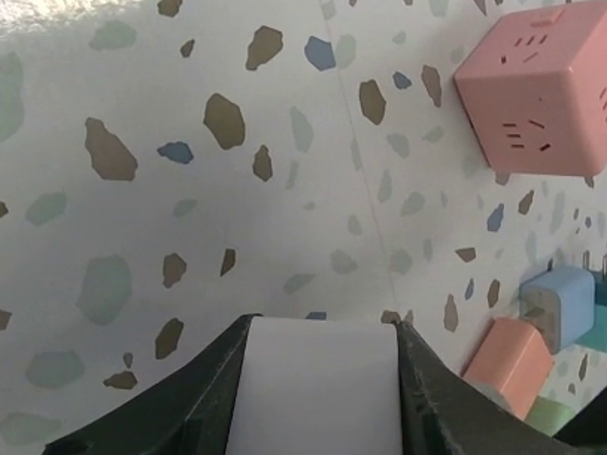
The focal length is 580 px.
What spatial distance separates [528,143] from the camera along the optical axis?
0.27m

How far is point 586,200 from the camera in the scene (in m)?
0.38

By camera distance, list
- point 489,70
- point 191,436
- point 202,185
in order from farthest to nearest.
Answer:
1. point 489,70
2. point 202,185
3. point 191,436

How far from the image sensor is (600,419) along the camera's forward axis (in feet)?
0.43

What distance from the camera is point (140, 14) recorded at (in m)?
0.18

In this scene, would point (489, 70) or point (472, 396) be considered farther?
point (489, 70)

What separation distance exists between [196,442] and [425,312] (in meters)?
0.21

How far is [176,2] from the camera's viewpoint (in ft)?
0.60

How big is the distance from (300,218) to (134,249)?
0.07 m

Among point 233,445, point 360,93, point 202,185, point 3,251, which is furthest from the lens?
point 360,93

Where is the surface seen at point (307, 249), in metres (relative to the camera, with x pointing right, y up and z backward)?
(0.002, -0.009, -0.228)

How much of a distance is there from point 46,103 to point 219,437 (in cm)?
11.1

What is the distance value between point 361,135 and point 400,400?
5.89 inches

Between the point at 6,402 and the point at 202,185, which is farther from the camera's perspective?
the point at 202,185

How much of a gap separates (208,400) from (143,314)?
0.335ft

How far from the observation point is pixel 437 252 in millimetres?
280

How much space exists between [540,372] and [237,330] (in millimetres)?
234

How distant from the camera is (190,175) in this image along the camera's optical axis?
0.635 feet

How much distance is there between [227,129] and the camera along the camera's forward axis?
0.656 ft

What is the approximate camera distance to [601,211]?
1.295ft

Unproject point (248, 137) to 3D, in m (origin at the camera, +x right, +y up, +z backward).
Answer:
(-0.019, 0.031, -0.206)

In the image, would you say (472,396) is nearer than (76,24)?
Yes

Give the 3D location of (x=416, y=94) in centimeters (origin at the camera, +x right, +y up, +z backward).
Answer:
(5.1, 6.0, -25.8)
